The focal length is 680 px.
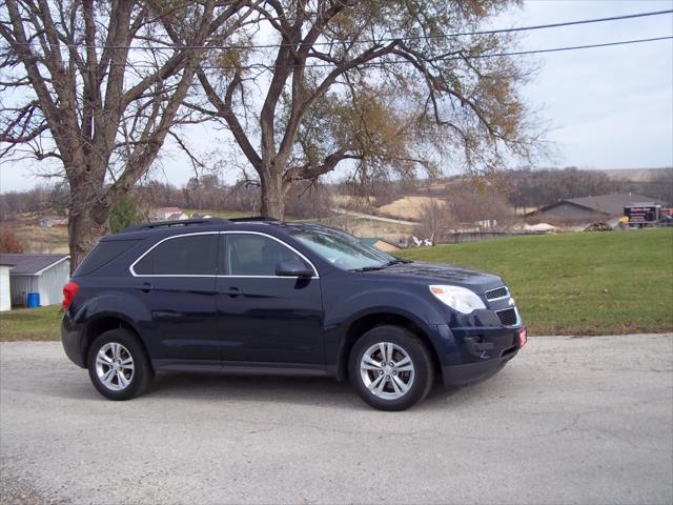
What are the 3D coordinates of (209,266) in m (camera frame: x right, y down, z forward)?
(-1.32, 0.15, 7.07)

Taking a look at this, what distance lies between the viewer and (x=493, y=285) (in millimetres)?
6562

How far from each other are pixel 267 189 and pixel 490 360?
1649 centimetres

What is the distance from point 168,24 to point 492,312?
14230mm

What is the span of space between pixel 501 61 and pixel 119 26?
34.6 feet

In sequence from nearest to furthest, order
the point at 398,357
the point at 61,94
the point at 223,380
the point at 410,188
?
the point at 398,357, the point at 223,380, the point at 61,94, the point at 410,188

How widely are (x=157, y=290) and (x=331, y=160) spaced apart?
58.5ft

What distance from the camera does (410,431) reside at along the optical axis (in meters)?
5.65

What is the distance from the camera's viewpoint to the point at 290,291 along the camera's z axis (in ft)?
21.6

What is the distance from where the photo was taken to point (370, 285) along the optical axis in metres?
6.33

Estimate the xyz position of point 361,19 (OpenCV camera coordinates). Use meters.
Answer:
(0.74, -6.95, 20.20)

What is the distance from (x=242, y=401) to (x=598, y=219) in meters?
59.0

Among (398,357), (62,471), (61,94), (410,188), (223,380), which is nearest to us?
(62,471)

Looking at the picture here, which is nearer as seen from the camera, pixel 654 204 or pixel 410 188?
pixel 410 188

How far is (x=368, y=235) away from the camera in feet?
168

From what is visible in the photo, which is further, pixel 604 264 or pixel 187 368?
pixel 604 264

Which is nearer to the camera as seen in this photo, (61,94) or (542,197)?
(61,94)

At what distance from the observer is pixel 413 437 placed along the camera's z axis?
5.52 meters

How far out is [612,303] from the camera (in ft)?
40.7

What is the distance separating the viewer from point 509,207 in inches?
2724

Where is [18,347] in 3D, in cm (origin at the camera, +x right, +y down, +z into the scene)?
(-540, 162, 1150)

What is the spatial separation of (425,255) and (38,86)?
19317mm

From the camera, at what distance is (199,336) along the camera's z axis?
22.7 feet
